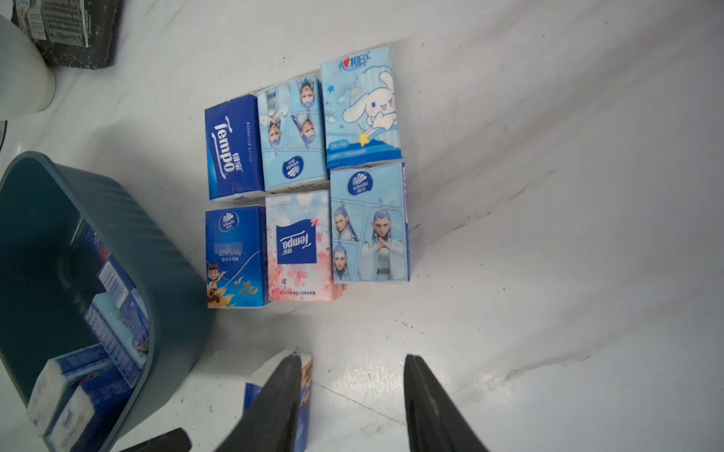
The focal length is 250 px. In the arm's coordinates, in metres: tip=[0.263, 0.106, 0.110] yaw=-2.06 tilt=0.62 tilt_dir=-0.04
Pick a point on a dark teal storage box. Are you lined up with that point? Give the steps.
Dark teal storage box: at (51, 195)
Where the gripper would land, going straight down: (391, 310)
Error right in the image ≈ -0.347 m
Error up in the image ≈ 0.092 m
Image right, in the arm's axes = (cos(yaw), sin(yaw)) = (cos(-2.06), sin(-2.06)) = (-0.470, -0.883)
Image up, in the arm's axes = (-sin(yaw), cos(yaw)) = (0.883, -0.470)
Move = error right * image right + error up * image up = -0.347 * (-0.470, -0.883) + 0.092 * (0.883, -0.470) = (0.244, 0.263) m
Goal = tip + move = (0.263, 0.106) + (0.244, 0.263) = (0.507, 0.369) m
Length of the move = sqrt(0.244^2 + 0.263^2) = 0.359 m
Lined up (within 0.02 m)? 0.359 >= 0.02, so no
